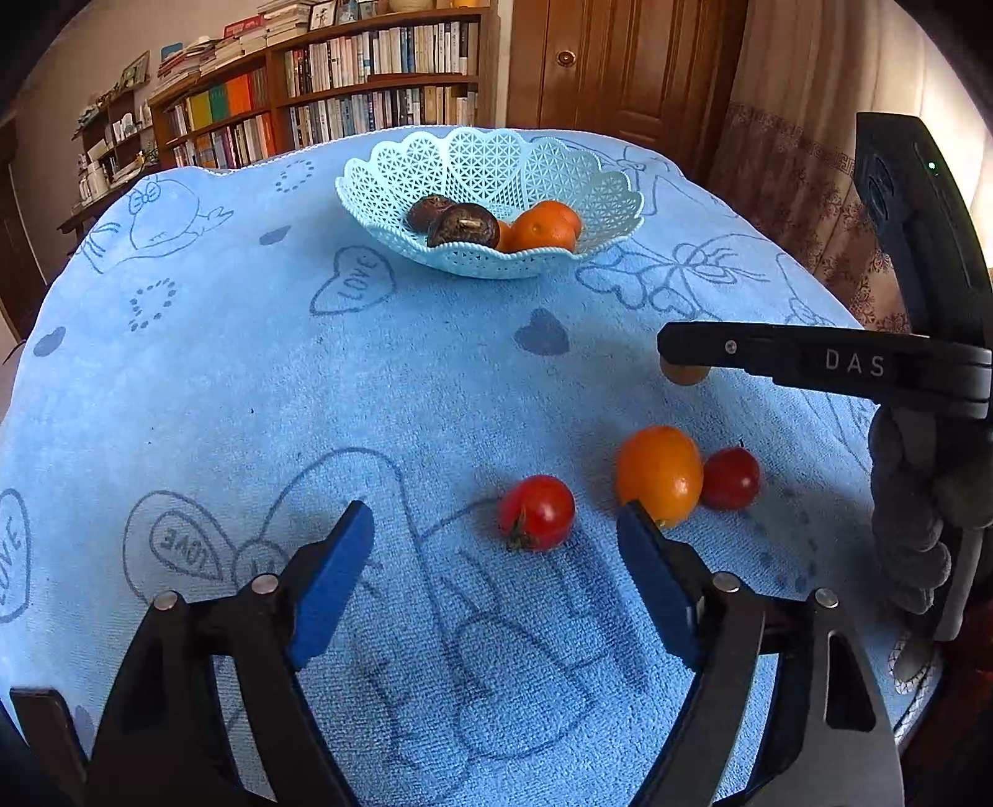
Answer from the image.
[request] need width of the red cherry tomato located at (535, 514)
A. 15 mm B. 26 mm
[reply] B
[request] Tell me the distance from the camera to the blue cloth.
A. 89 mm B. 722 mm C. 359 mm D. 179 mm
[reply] D
